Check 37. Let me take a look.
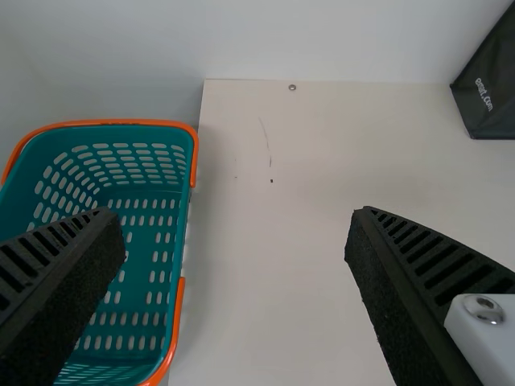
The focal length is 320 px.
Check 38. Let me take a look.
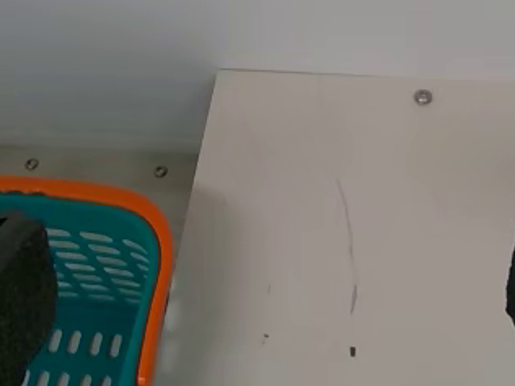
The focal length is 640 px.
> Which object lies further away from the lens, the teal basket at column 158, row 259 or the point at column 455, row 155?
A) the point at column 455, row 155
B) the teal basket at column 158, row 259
A
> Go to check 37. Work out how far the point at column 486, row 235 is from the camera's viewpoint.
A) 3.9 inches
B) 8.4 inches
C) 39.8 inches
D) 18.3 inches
D
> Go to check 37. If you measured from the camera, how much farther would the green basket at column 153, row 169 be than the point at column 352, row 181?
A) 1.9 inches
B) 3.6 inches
B
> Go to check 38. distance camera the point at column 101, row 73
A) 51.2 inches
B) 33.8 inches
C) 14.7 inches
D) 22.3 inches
D
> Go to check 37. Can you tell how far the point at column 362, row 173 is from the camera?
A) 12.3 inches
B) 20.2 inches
B
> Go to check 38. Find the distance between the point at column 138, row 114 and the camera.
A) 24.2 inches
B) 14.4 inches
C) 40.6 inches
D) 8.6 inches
A
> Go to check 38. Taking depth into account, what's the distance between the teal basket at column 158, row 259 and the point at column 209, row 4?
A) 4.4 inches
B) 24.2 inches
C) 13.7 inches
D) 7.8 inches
D
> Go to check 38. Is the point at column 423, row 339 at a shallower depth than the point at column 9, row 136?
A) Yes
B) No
A
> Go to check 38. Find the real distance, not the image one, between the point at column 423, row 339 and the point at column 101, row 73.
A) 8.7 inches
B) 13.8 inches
B
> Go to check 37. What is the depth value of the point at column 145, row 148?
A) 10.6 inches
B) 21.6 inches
B
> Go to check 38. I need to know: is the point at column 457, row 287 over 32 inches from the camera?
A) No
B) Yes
A
